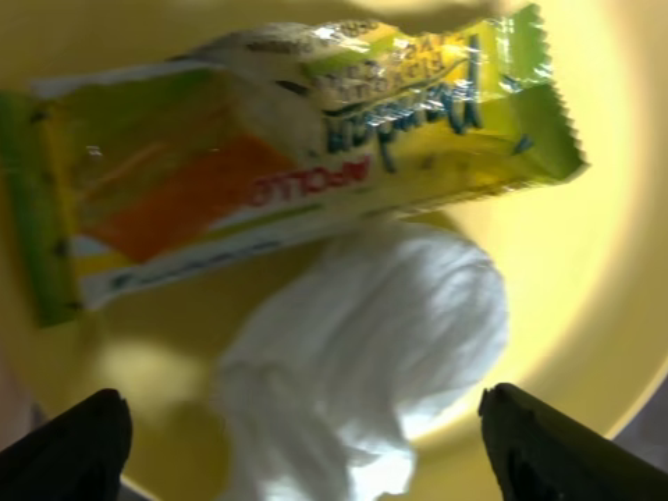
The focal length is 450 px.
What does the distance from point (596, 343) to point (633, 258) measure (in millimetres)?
26

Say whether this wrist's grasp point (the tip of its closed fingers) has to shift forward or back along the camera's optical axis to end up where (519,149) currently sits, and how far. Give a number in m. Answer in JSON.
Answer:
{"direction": "forward", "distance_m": 0.017}

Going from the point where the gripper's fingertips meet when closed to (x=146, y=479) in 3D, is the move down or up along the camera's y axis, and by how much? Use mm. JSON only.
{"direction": "down", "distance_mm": 21}

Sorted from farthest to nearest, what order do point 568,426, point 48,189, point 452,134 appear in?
point 452,134, point 48,189, point 568,426

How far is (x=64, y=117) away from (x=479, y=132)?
0.096 metres

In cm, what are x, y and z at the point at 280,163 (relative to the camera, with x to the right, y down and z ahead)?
(-1.3, -2.1, 10.9)

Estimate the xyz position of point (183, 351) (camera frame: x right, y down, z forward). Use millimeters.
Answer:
(-40, 27, 117)

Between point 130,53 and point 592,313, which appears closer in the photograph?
point 130,53

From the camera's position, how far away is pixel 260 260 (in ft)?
0.386

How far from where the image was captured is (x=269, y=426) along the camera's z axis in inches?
3.57

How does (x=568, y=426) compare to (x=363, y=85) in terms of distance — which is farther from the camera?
(x=363, y=85)

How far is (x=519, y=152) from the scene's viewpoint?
0.367 feet

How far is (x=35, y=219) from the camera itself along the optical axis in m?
0.094

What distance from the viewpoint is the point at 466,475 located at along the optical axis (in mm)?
128

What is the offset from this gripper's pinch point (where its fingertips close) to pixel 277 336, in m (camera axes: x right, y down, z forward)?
(-0.005, -0.015, 0.004)

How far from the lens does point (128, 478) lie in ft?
0.337

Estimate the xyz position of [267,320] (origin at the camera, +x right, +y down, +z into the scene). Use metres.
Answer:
(-0.015, 0.016, 0.101)

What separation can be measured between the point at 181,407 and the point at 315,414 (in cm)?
4.3

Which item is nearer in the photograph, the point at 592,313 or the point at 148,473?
the point at 148,473

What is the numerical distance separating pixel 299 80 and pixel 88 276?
67mm

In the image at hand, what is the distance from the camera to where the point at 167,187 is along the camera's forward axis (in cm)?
10.3

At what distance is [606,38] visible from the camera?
12.5 centimetres

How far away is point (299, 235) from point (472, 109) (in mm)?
52

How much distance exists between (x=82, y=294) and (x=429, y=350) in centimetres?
8.1

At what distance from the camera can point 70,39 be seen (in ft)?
0.320

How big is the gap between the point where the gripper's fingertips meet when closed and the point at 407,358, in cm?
2.8

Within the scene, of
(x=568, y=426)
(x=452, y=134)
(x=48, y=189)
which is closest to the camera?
(x=568, y=426)
